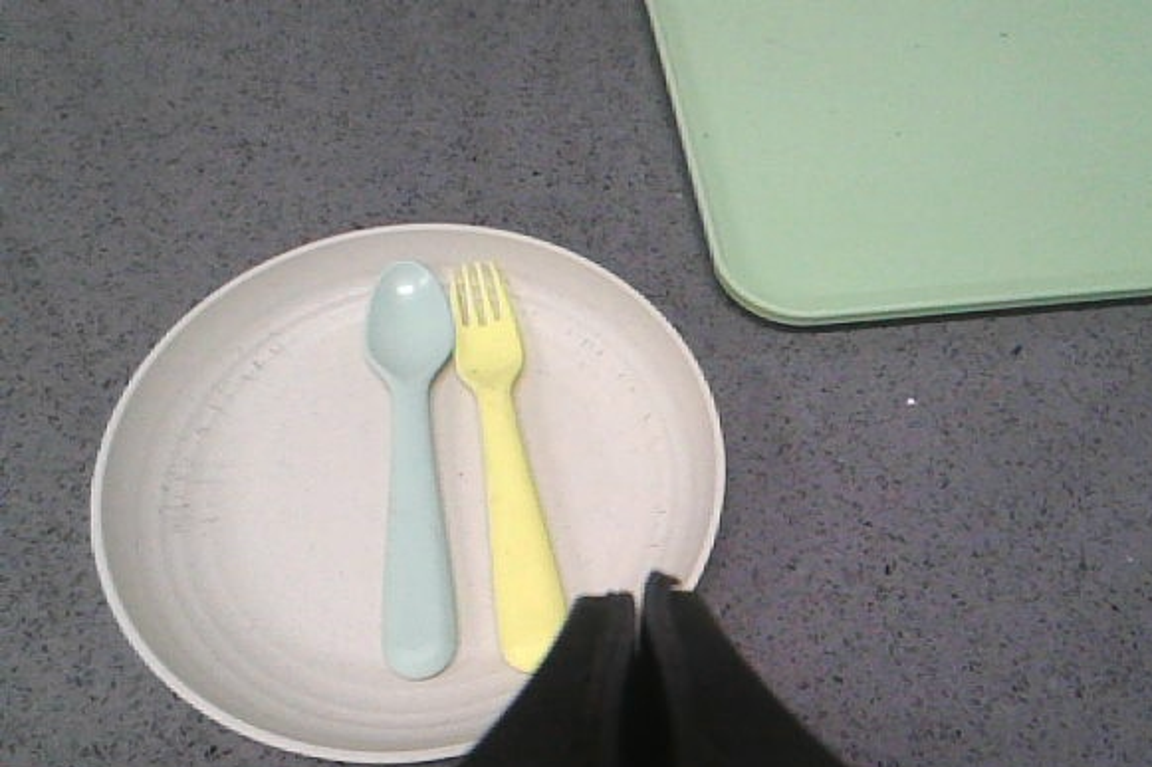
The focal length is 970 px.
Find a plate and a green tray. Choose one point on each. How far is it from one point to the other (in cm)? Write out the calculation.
Plate: at (240, 480), depth ≈ 33.9 cm
Green tray: at (901, 157), depth ≈ 43.9 cm
Gap across the image ≈ 29.2 cm
Depth gap = 43.9 - 33.9 = 10.0 cm
Distance = sqrt(gap across the image^2 + depth gap^2) = sqrt(29.2^2 + 10.0^2) = 30.9 cm
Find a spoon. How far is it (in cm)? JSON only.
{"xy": [407, 322], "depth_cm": 36.8}
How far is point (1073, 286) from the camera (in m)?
0.399
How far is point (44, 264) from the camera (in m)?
0.382
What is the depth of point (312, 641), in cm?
31.2
